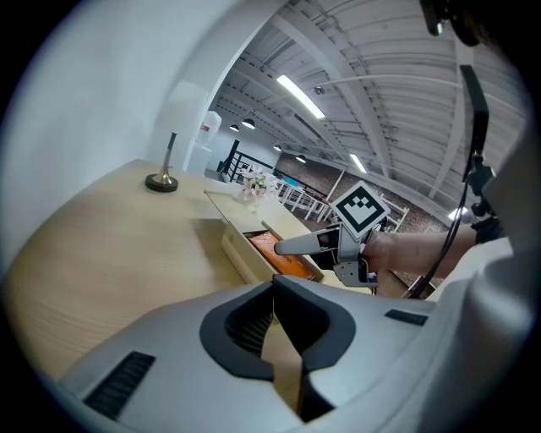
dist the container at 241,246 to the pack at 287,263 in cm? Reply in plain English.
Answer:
It comes to 10.1 cm.
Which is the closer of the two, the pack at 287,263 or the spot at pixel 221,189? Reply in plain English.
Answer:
The pack at 287,263 is in front.
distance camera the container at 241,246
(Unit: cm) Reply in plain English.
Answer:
The depth is 25.5 cm.
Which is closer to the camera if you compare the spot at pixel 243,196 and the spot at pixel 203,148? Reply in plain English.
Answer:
The spot at pixel 243,196 is in front.
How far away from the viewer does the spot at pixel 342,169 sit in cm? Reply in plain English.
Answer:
The camera is 439.0 cm from the spot at pixel 342,169.
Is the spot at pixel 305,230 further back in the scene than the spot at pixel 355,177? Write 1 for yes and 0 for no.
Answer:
0
